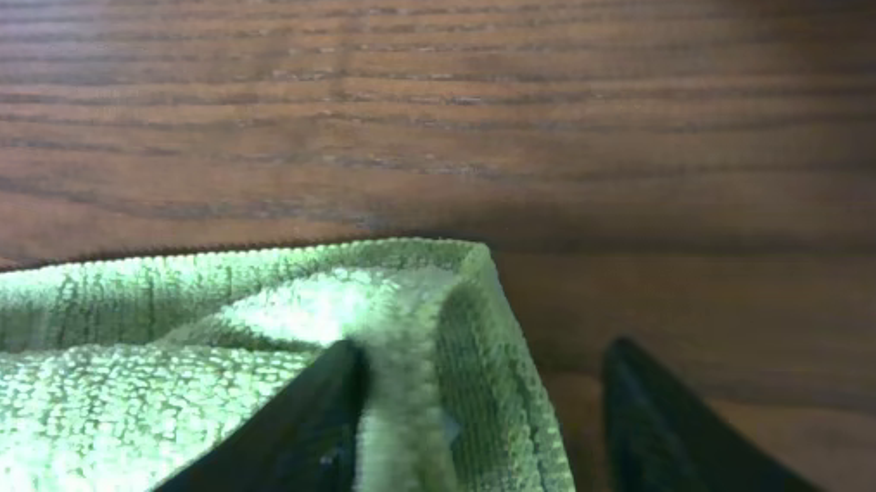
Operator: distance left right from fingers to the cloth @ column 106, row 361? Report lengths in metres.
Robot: left by 0.07m
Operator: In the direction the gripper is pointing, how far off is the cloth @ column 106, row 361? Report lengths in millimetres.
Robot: around 11mm
